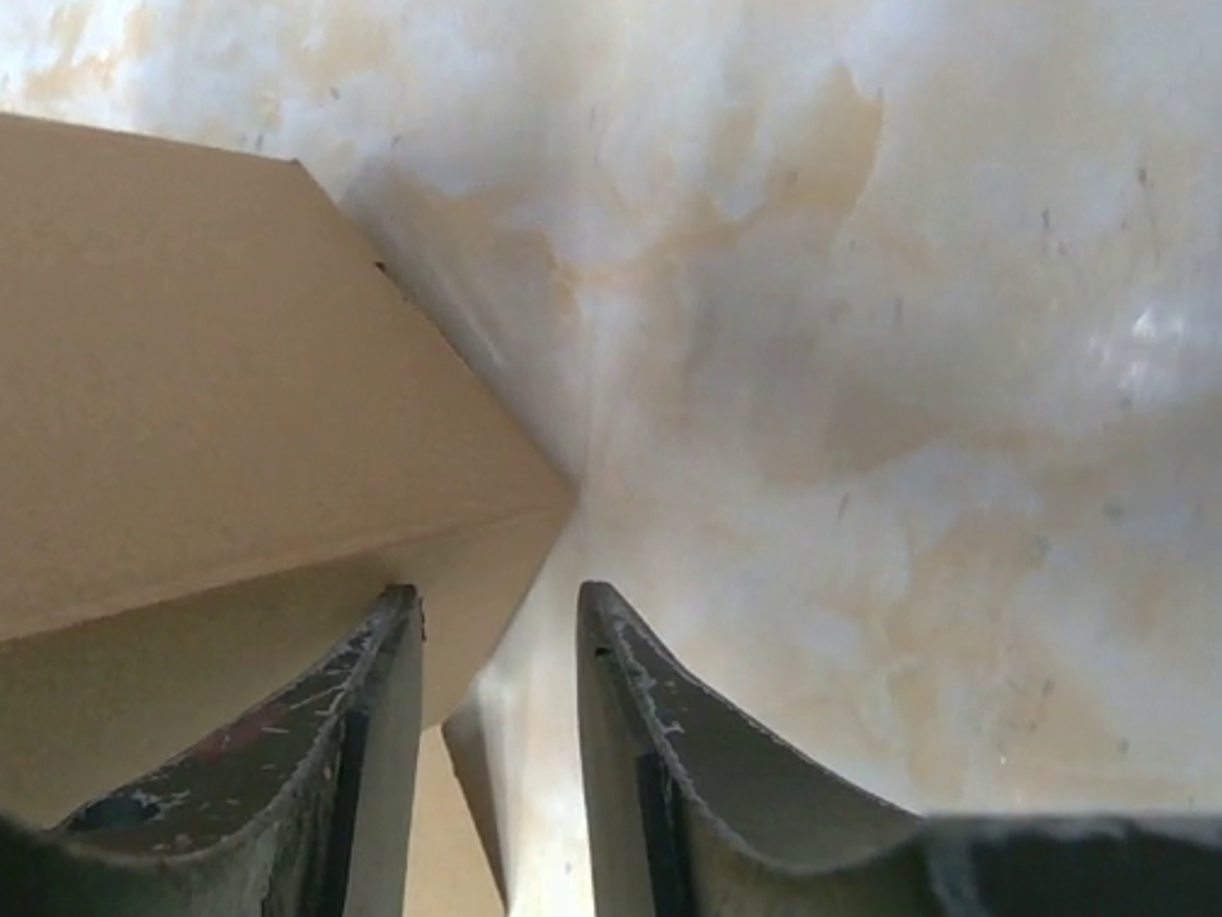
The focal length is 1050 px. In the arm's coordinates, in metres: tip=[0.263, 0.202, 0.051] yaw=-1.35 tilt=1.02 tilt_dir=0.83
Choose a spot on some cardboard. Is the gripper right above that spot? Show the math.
Cardboard: at (1, 428)
Going straight down, the gripper lands at: (499, 605)
Offset right in the image ~ -0.027 m
Offset up in the image ~ 0.026 m
Image right, in the arm's axes = (cos(yaw), sin(yaw)) = (cos(-1.35), sin(-1.35)) = (0.219, -0.976)
Image up, in the arm's axes = (-sin(yaw), cos(yaw)) = (0.976, 0.219)
Move = offset right * image right + offset up * image up = -0.027 * (0.219, -0.976) + 0.026 * (0.976, 0.219) = (0.019, 0.032) m
New position = tip + move = (0.263, 0.202) + (0.019, 0.032) = (0.282, 0.234) m
Distance to move = sqrt(0.019**2 + 0.032**2) = 0.037 m
Lined up (within 0.02 m)? 0.037 >= 0.02, so no
